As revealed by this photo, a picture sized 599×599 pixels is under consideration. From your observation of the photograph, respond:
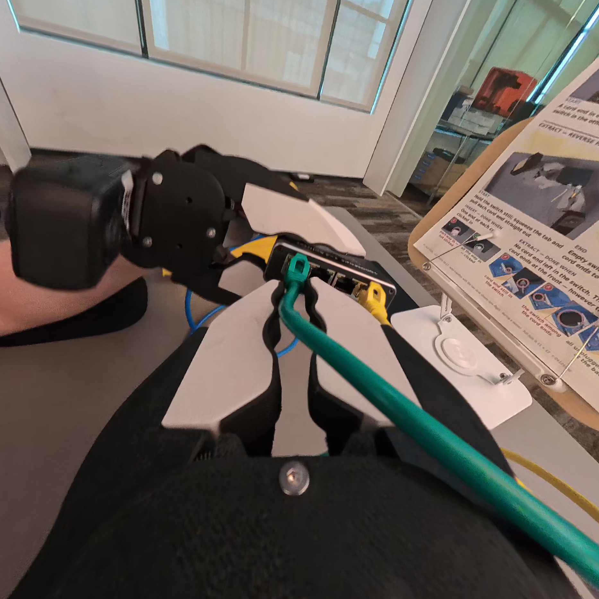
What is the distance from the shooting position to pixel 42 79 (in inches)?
70.51

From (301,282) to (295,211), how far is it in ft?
0.179

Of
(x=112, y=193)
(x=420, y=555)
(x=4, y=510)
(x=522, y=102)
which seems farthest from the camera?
(x=522, y=102)

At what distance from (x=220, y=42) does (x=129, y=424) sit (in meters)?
2.978

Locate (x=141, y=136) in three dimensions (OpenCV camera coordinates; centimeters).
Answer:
(-137.2, -141.6, 222.1)

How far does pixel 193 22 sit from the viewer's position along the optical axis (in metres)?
1.941

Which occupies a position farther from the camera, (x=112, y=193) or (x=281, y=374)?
(x=281, y=374)

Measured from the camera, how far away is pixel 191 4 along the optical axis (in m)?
1.878

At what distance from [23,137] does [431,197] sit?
3.935 m

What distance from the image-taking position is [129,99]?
203.4 centimetres

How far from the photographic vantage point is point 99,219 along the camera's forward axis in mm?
90

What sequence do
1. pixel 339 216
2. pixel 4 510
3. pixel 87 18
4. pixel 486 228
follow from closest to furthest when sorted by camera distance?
pixel 4 510 < pixel 486 228 < pixel 339 216 < pixel 87 18

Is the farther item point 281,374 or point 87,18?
point 87,18

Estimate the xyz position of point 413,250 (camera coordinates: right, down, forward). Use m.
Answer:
(0.187, -0.081, 0.423)

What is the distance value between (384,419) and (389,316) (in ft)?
1.530

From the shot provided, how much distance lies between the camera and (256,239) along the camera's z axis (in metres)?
0.523

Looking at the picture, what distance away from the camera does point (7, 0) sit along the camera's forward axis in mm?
1538

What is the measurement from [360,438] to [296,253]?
0.375 feet

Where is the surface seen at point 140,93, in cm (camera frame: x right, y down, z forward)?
(-126.9, -164.4, 203.9)

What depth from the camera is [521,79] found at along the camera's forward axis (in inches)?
110.51

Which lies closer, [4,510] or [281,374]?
[4,510]

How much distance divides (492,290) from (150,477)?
0.398m

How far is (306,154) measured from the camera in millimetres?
2931
